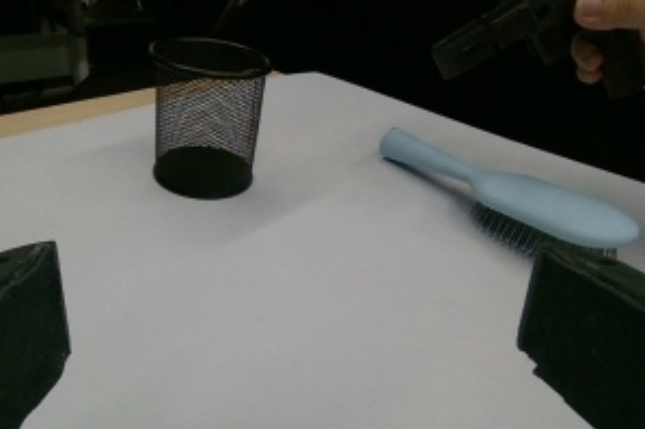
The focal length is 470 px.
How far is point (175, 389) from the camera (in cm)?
22.3
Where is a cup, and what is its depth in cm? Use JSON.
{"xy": [208, 76], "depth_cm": 30.5}
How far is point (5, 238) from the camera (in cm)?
29.8
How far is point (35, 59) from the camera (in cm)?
160.6
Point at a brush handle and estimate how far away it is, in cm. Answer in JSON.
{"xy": [404, 149], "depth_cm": 44.6}
